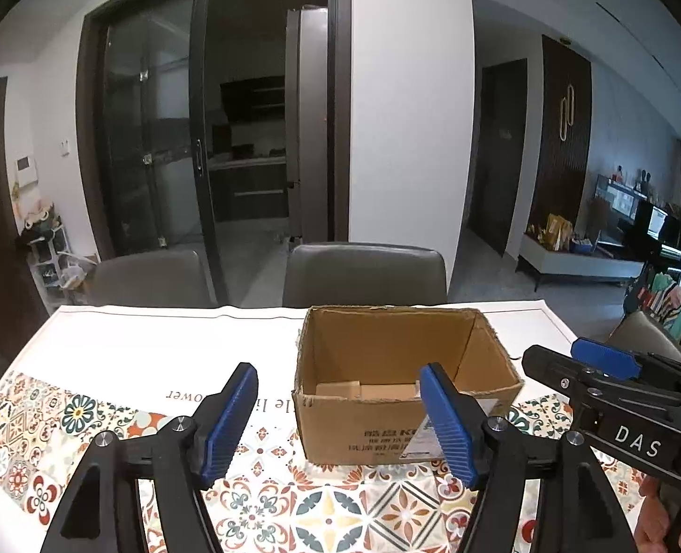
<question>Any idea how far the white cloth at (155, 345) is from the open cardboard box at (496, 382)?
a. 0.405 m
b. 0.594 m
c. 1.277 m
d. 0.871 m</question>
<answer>b.</answer>
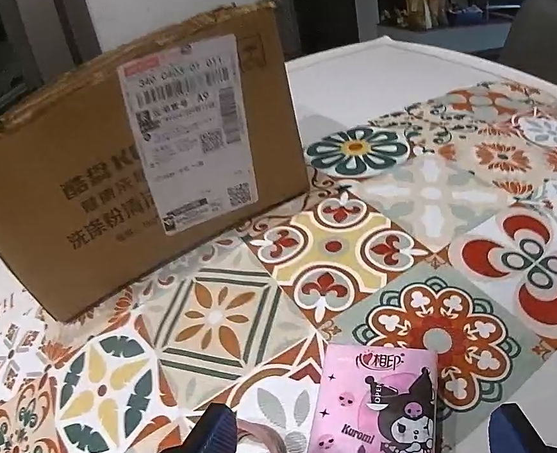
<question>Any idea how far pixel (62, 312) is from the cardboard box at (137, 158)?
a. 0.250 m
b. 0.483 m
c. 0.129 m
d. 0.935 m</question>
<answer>c.</answer>
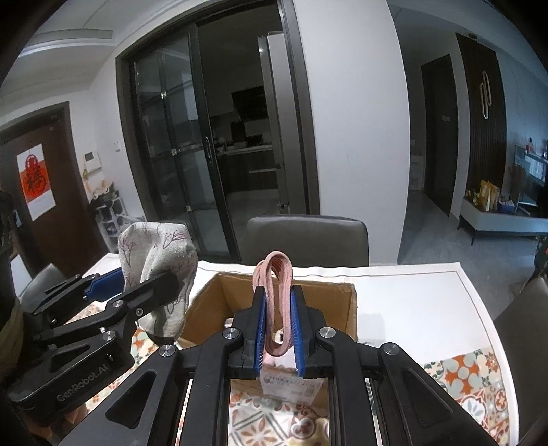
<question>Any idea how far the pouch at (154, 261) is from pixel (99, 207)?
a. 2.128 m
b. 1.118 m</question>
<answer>a.</answer>
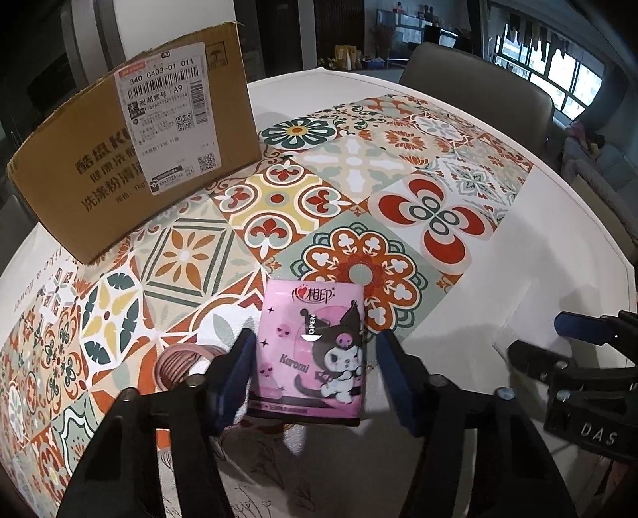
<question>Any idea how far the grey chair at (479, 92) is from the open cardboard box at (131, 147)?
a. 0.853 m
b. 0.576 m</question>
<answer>b.</answer>
